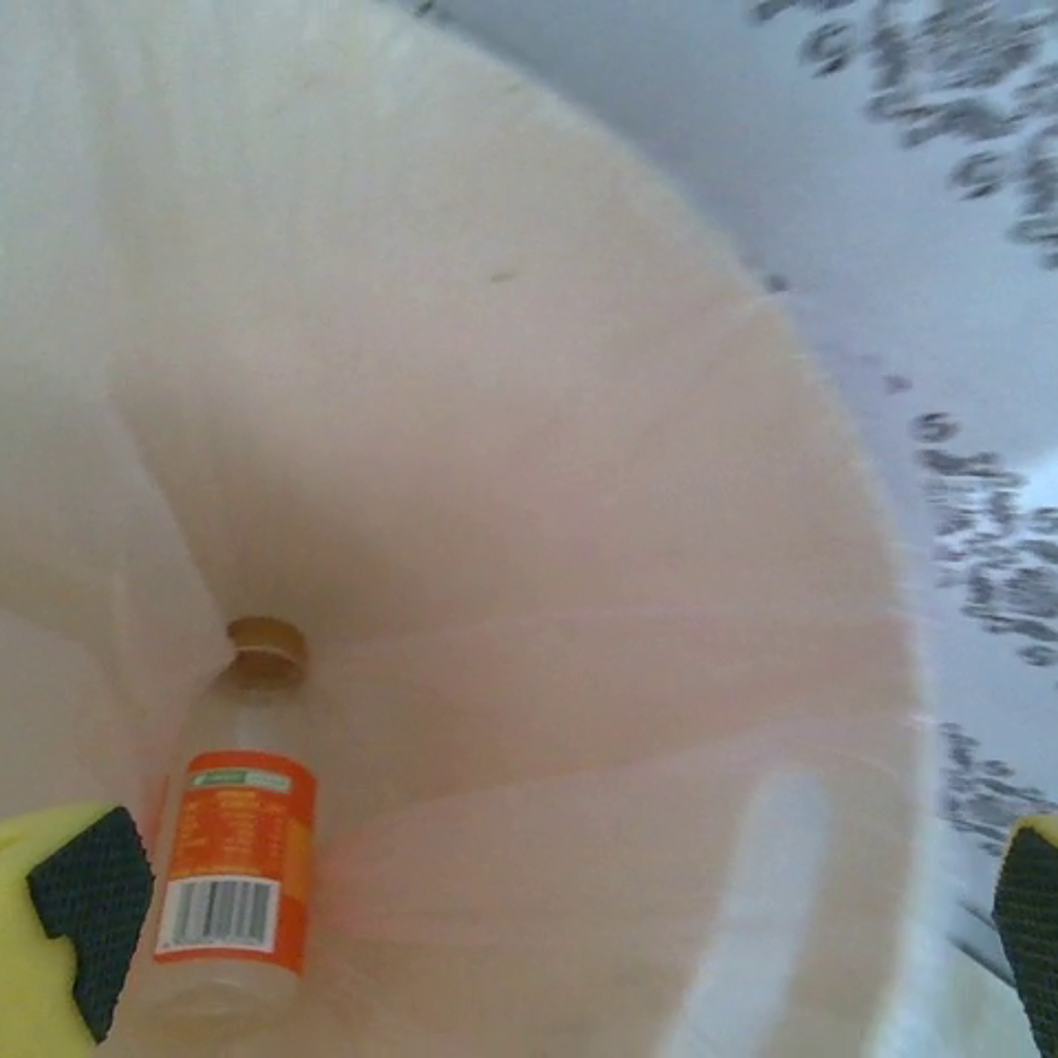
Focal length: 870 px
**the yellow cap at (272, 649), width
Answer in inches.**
Roughly 1.1 in.

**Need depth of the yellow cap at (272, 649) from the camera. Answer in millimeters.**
339 mm, roughly.

